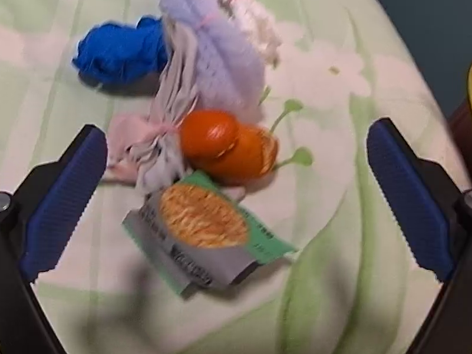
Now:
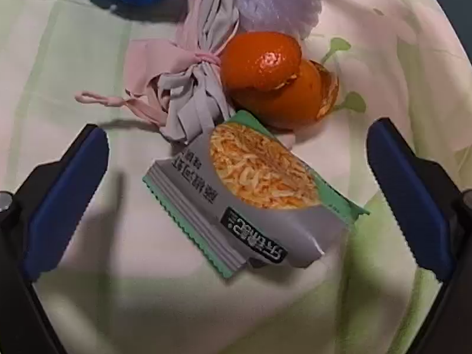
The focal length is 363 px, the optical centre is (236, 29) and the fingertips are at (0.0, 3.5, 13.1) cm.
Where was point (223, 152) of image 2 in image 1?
[169, 206]
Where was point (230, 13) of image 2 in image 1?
[188, 92]
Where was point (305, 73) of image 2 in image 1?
[245, 140]
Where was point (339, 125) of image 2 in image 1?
[287, 177]
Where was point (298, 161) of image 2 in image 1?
[238, 210]
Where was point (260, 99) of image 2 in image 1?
[208, 163]
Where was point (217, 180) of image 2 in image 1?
[165, 226]
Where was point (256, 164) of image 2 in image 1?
[192, 214]
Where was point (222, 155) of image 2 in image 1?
[169, 208]
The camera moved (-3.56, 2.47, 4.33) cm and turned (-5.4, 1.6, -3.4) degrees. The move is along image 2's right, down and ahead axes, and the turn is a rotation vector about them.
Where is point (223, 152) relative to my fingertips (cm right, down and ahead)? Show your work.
Match in image 1: (169, 206)
Lens distortion: too large to triangulate
Estimated depth ~ 11.8 cm
Right of the camera ~ -0.5 cm
Down from the camera ~ 4.2 cm
Offset = (right, down, depth) - fingertips = (-0.5, 4.2, 11.8) - (0.0, 3.5, 13.1) = (-0.5, 0.7, -1.3) cm
Between the fingers? yes
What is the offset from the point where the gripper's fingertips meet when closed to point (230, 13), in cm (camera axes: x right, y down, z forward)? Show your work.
Match in image 1: (188, 92)
Lens distortion: small
Corrected for the turn = (188, 92) rotated by (5.4, -1.6, 3.4) degrees = (176, 54)
Shift in x = 176 - 230 = -54 px
Pixels from centre = 176 - 236 = -60 px
Depth = (focal length * move right - pixels from centre * move ahead) / shift = (363 * (-3.56) - (-60) * 4.33) / (-54) = (-1292.28 - (-259.8)) / (-54) = -1032.48 / (-54) = 19.1 cm
Right of the camera = (x - centre x) * depth / focal length = (230 - 236) * 19.1 / 363 = -0.3 cm
Down from the camera = (y - centre y) * depth / focal length = (13 - 29) * 19.1 / 363 = -0.8 cm
Offset = (right, down, depth) - fingertips = (-0.3, -0.8, 19.1) - (0.0, 3.5, 13.1) = (-0.3, -4.3, 6.0) cm
Between the fingers? no
